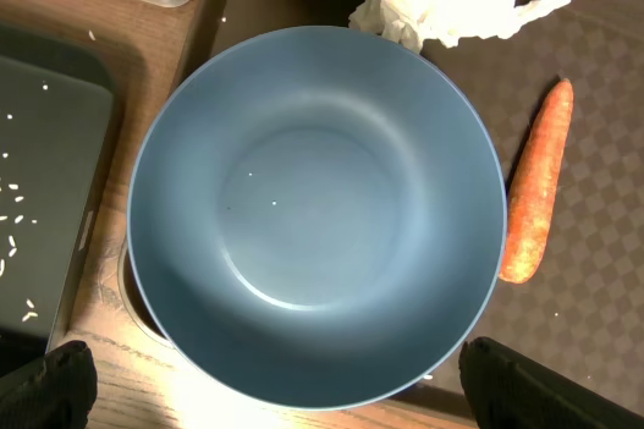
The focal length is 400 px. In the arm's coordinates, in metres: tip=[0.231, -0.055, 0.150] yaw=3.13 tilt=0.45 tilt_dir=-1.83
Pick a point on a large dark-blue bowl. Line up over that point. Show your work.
Large dark-blue bowl: at (317, 201)
Going straight down, the gripper lands at: (245, 268)
Error right in the image ≈ 0.046 m
Error up in the image ≈ 0.043 m
Image right, in the arm's axes = (cos(yaw), sin(yaw)) = (cos(3.13), sin(3.13)) = (-1.000, 0.012)
Image up, in the arm's axes = (-sin(yaw), cos(yaw)) = (-0.012, -1.000)
Move = error right · image right + error up · image up = 0.046 · (-1.000, 0.012) + 0.043 · (-0.012, -1.000) = (-0.047, -0.042) m
Target = tip + move = (0.231, -0.055) + (-0.047, -0.042) = (0.184, -0.097) m
Distance to move = √((-0.047)² + (-0.042)²) = 0.063 m
Lined up to begin with (within 0.02 m)? 0.063 ≥ 0.02, so no
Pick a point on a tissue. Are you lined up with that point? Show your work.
Tissue: at (409, 22)
Going straight down, the gripper lands at: (245, 268)
Error right in the image ≈ 0.095 m
Error up in the image ≈ 0.149 m
Image right, in the arm's axes = (cos(yaw), sin(yaw)) = (cos(3.13), sin(3.13)) = (-1.000, 0.012)
Image up, in the arm's axes = (-sin(yaw), cos(yaw)) = (-0.012, -1.000)
Move = error right · image right + error up · image up = 0.095 · (-1.000, 0.012) + 0.149 · (-0.012, -1.000) = (-0.097, -0.148) m
Target = tip + move = (0.231, -0.055) + (-0.097, -0.148) = (0.134, -0.203) m
Distance to move = √((-0.097)² + (-0.148)²) = 0.177 m
Lined up (within 0.02 m)? 0.177 ≥ 0.02, so no
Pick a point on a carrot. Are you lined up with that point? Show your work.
Carrot: at (534, 185)
Going straight down, the gripper lands at: (245, 268)
Error right in the image ≈ 0.177 m
Error up in the image ≈ 0.054 m
Image right, in the arm's axes = (cos(yaw), sin(yaw)) = (cos(3.13), sin(3.13)) = (-1.000, 0.012)
Image up, in the arm's axes = (-sin(yaw), cos(yaw)) = (-0.012, -1.000)
Move = error right · image right + error up · image up = 0.177 · (-1.000, 0.012) + 0.054 · (-0.012, -1.000) = (-0.178, -0.052) m
Target = tip + move = (0.231, -0.055) + (-0.178, -0.052) = (0.053, -0.107) m
Distance to move = √((-0.178)² + (-0.052)²) = 0.185 m
Lined up (within 0.02 m)? 0.185 ≥ 0.02, so no
